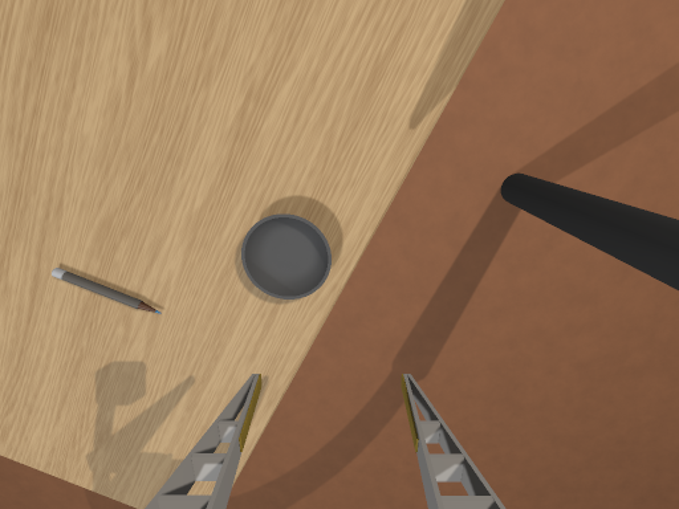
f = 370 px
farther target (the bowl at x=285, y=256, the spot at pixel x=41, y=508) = The spot at pixel x=41, y=508.
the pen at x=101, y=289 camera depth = 35 cm.
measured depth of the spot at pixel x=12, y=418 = 42 cm.
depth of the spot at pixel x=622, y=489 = 146 cm.
